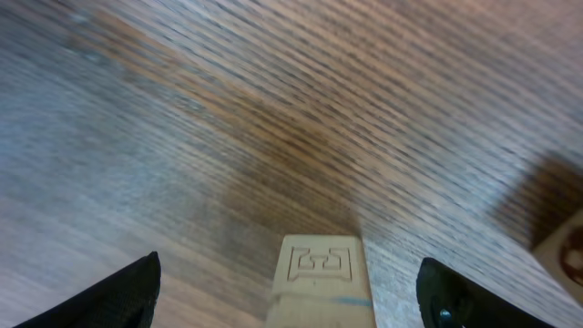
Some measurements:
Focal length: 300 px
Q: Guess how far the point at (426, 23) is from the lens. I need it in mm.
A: Somewhere near 82 mm.
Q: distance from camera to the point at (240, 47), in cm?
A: Depth: 9.1 cm.
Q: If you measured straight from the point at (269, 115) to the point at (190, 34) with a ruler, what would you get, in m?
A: The distance is about 0.035 m.
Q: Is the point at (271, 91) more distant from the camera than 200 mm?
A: No.
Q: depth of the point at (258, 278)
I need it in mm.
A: It's about 126 mm away.
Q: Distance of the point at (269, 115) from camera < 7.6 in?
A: Yes.
